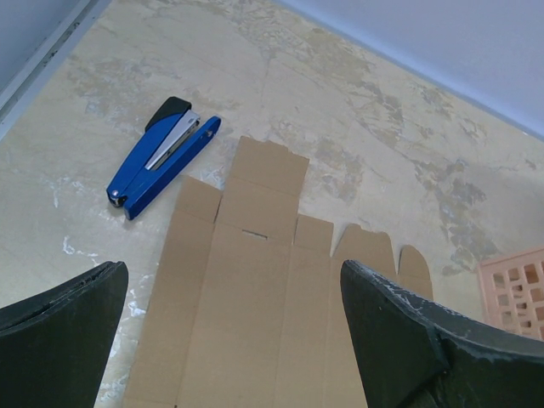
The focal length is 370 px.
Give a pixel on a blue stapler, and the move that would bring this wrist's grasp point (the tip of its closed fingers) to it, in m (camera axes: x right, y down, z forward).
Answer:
(161, 157), offset (-0.101, -0.075, 0.234)

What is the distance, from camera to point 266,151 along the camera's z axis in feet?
1.426

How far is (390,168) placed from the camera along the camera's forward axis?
1.706ft

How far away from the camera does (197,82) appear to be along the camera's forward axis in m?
0.463

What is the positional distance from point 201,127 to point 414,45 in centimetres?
43.0

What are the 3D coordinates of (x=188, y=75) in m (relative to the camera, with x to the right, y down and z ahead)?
(-0.108, -0.165, 0.462)

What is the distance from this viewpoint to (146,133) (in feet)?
1.248

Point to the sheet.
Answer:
[259,280]

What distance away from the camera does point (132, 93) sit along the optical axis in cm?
42.3

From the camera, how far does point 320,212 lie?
17.63 inches

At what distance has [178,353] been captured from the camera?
326mm

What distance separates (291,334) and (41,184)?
291 mm

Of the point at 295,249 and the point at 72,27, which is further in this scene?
the point at 72,27

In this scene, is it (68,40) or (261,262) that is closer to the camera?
(261,262)

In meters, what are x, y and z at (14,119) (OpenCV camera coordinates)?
(-0.272, -0.089, 0.366)

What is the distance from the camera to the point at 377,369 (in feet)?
0.354

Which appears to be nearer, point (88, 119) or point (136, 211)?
point (136, 211)

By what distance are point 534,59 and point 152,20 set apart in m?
0.588

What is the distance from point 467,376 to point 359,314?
0.198ft
